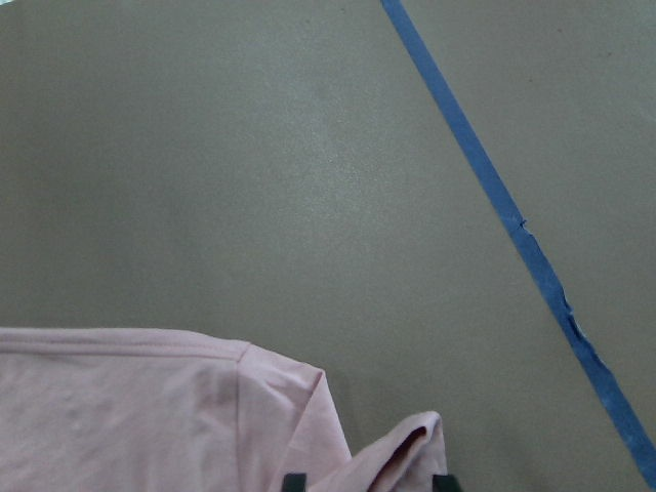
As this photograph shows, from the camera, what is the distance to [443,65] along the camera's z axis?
0.252 meters

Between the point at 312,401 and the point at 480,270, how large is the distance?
3.70 inches

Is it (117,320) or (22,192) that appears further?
(22,192)

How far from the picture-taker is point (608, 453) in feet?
0.618

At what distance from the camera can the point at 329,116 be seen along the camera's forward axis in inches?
9.52

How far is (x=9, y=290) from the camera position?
0.211m

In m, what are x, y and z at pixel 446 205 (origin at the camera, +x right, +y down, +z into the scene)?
(0.056, -0.019, 0.225)

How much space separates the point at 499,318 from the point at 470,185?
65mm

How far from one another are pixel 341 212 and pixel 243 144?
0.202 feet

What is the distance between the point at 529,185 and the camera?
22.8cm

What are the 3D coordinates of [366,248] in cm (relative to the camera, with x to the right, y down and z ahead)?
(1.7, 0.2, 21.8)

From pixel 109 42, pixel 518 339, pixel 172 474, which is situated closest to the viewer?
pixel 172 474

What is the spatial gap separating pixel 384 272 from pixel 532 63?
0.142m

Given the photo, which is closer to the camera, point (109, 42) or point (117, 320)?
point (117, 320)

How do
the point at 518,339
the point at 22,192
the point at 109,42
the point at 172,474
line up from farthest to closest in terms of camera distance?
the point at 109,42 > the point at 22,192 > the point at 518,339 > the point at 172,474

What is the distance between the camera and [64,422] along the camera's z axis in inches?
7.51

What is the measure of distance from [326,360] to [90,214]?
0.130 m

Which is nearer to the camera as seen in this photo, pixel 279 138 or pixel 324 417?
pixel 324 417

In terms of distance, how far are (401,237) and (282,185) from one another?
6.2cm

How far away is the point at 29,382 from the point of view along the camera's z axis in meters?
0.197

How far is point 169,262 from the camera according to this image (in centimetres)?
21.4

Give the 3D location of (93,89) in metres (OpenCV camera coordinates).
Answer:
(-0.123, -0.081, 0.248)

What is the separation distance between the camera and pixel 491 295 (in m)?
0.210
